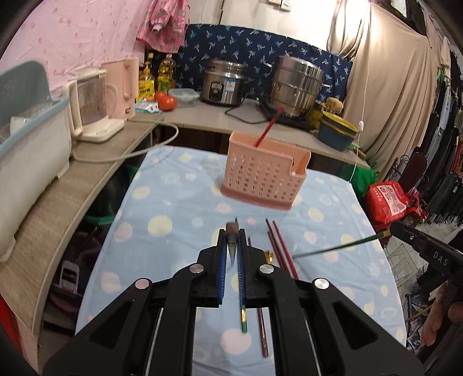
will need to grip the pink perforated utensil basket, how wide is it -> 181 mm
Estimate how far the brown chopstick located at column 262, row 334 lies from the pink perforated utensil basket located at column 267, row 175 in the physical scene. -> 317 mm
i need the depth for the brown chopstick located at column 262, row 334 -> 208 mm
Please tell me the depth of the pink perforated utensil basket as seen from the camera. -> 386 mm
